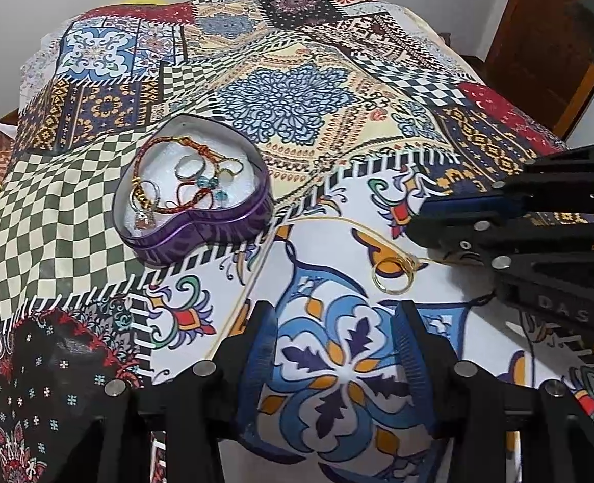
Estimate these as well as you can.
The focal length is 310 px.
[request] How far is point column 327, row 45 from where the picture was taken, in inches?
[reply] Approximately 13.5 inches.
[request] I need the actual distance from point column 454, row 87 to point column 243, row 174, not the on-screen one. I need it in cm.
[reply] Approximately 26.9 centimetres.
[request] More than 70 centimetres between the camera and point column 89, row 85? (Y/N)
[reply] N.
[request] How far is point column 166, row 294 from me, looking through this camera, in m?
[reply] Approximately 0.173 metres.
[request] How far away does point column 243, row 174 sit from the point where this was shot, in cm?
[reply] Approximately 18.3 centimetres.
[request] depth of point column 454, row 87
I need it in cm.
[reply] Approximately 29.2 centimetres.
